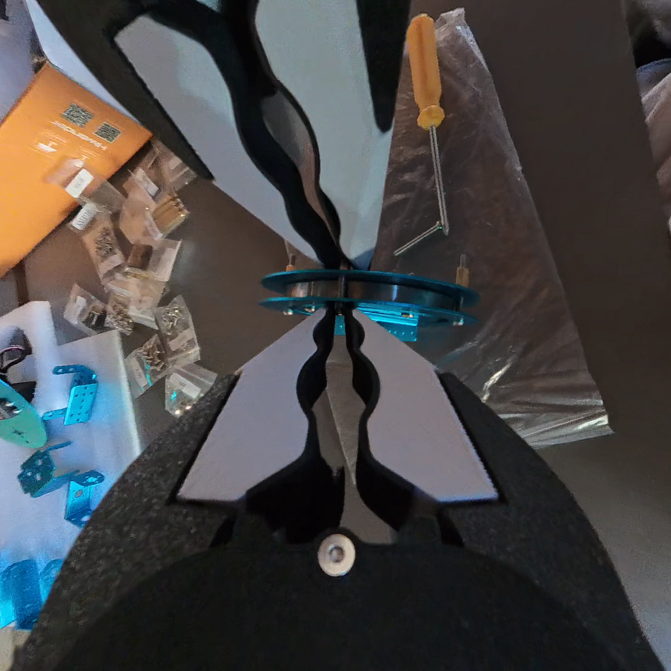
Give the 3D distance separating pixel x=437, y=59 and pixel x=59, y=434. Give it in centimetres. The distance is about 49.5 centimetres.
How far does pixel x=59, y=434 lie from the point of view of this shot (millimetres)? Roughly 366 millimetres from the viewpoint.
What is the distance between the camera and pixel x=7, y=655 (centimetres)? Estimated at 41.5 centimetres.
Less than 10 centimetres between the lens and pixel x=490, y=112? no
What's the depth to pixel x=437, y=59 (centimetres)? The camera is 23.0 centimetres from pixel x=437, y=59.
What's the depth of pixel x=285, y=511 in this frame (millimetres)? 72 millimetres.
